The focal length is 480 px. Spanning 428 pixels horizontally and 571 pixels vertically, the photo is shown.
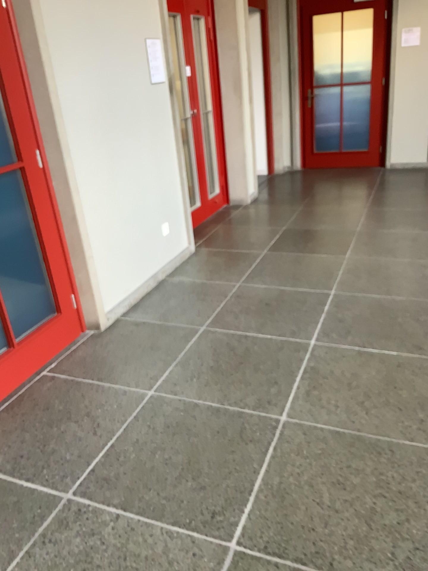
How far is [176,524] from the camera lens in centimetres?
172

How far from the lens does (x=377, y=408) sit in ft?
7.26

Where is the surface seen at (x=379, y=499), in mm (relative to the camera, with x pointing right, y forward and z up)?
(600, 1751, -789)

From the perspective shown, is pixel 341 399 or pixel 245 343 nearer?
pixel 341 399

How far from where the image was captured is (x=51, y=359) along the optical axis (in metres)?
2.80

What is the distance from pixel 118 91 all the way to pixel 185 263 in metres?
1.49

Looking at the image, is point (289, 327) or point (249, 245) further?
point (249, 245)

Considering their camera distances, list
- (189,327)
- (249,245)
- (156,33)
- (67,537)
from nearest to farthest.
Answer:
1. (67,537)
2. (189,327)
3. (156,33)
4. (249,245)

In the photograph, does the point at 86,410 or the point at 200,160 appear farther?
the point at 200,160

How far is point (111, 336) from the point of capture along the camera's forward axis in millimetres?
3047

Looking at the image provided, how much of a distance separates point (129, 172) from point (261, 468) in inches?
87.6

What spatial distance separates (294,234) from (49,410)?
9.37 feet

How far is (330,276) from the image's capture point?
3.57m

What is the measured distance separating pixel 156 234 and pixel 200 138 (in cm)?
165

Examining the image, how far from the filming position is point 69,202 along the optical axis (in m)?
2.79

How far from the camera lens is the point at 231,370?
2.59 meters

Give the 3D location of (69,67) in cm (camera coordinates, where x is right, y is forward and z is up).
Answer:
(-82, 269, 122)

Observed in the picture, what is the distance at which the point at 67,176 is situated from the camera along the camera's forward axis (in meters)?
2.74

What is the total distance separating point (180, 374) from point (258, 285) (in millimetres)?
1178

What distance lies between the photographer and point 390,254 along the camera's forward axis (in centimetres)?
386

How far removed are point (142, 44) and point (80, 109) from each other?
2.99 feet

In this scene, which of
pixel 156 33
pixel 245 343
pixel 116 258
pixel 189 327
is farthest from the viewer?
pixel 156 33

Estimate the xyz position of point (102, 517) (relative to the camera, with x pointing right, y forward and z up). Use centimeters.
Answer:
(-42, 178, -87)
